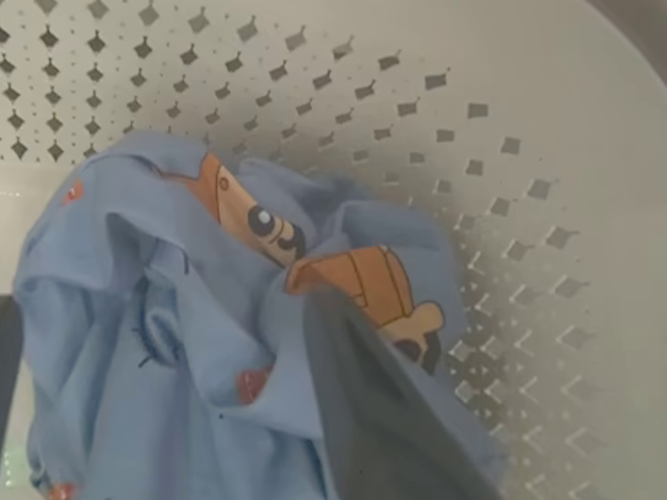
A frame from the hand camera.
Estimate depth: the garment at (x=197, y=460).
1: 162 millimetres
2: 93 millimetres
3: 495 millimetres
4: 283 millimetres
1
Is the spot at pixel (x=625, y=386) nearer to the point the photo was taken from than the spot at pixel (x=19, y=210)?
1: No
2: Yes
2
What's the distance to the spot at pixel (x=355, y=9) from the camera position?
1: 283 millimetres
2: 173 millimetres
2
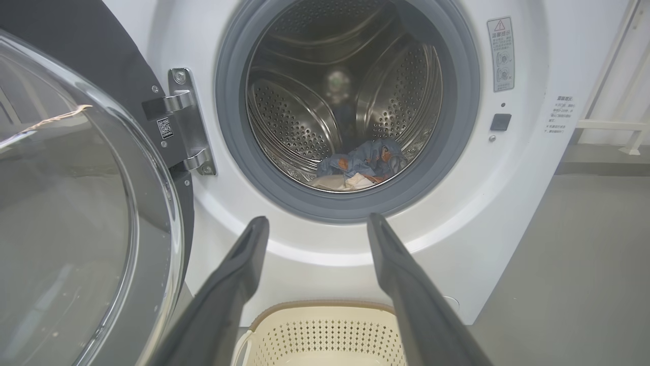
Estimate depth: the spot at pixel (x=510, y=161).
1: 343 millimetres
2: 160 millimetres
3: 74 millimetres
1
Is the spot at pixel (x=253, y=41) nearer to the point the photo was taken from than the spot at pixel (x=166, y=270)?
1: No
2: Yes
1
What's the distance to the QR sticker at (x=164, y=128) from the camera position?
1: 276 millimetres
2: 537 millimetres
1
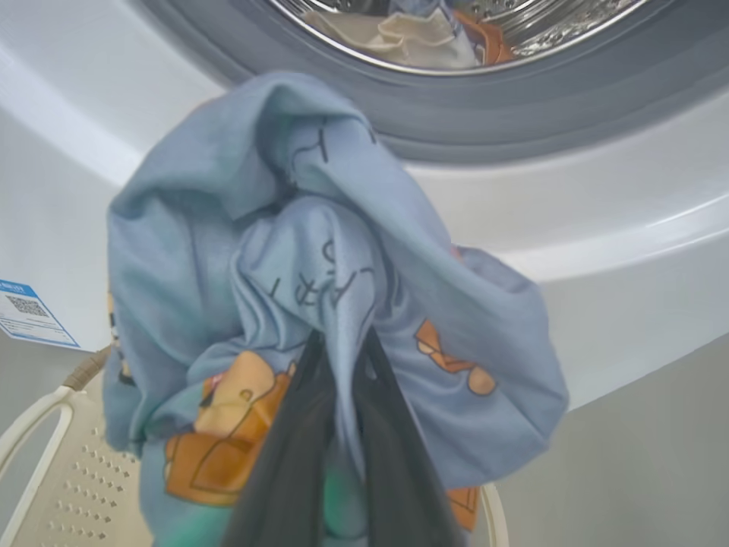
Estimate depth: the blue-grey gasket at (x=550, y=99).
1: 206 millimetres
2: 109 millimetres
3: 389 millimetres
1
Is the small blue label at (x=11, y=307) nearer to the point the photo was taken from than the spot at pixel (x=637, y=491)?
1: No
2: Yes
2
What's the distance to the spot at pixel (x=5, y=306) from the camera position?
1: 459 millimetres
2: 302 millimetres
2
